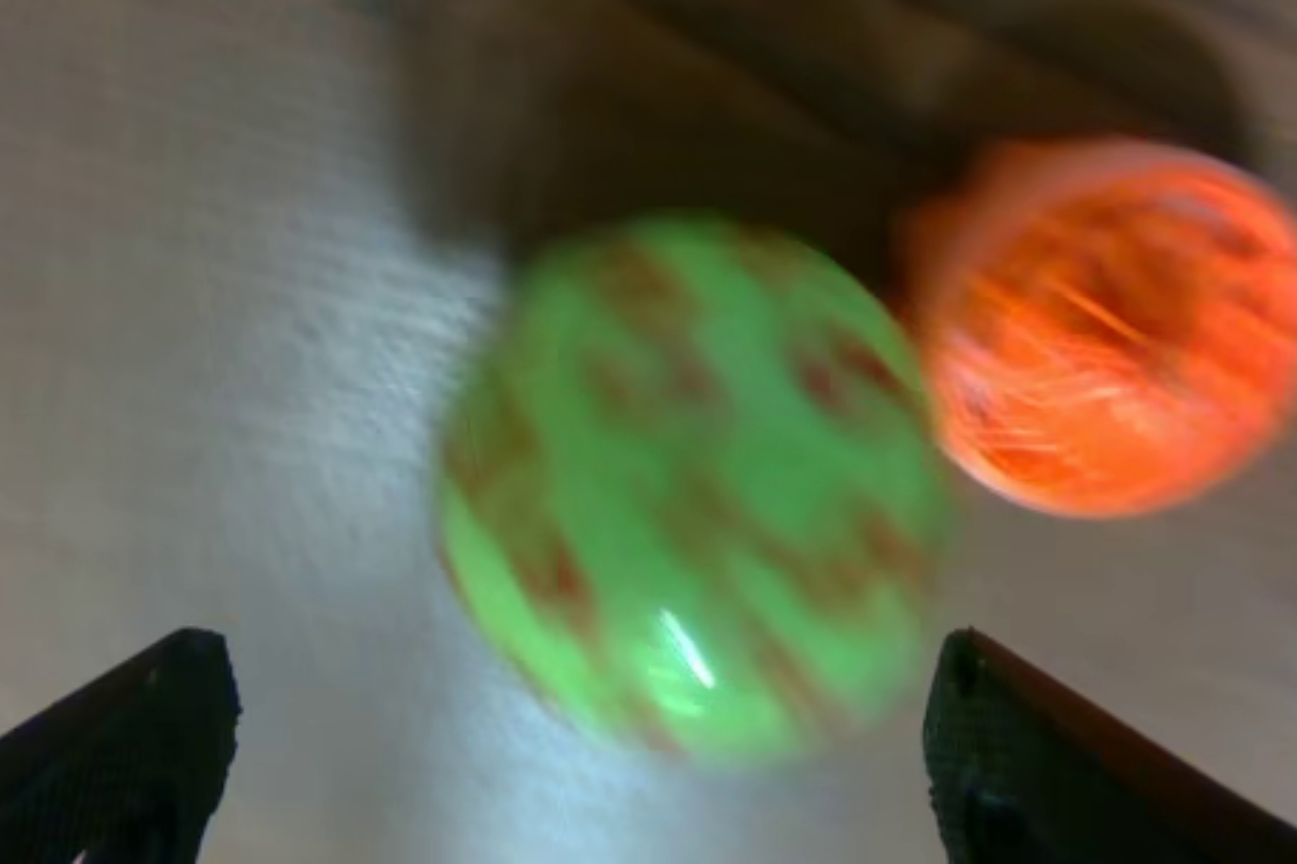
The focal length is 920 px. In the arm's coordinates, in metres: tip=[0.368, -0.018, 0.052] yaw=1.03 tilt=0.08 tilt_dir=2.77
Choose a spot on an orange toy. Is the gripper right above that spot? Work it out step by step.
Orange toy: pixel (1120, 281)
Spot straight below the gripper: (555, 650)
Gap right in the picture ≈ 0.069 m
Gap up in the picture ≈ 0.033 m
Picture right, in the arm's axes = (cos(yaw), sin(yaw)) = (cos(1.03), sin(1.03)) = (0.515, 0.857)
Picture up, in the arm's axes = (-sin(yaw), cos(yaw)) = (-0.857, 0.515)
Move = gap right × picture right + gap up × picture up = 0.069 × (0.515, 0.857) + 0.033 × (-0.857, 0.515) = (0.007, 0.076) m
Target = tip + move = (0.368, -0.018) + (0.007, 0.076) = (0.375, 0.058) m
Length of the move = √(0.007² + 0.076²) = 0.076 m
Lined up (within 0.02 m)? 0.076 ≥ 0.02, so no
